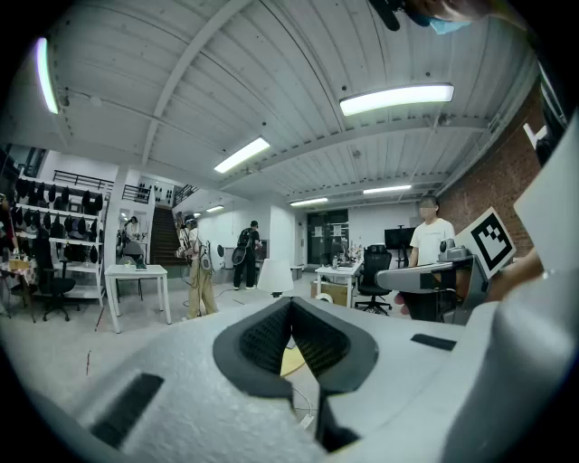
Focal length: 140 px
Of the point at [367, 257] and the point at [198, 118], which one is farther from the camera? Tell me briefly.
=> The point at [367, 257].
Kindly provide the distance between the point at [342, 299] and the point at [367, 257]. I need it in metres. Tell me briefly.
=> Straight line: 0.97m.
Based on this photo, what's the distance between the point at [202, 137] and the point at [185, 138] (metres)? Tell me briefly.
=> Roughly 0.33m.
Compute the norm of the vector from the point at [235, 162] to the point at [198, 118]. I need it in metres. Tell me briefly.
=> Somewhere around 0.93m.
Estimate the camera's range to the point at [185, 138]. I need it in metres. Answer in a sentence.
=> The point at [185, 138] sits about 1.82m away.
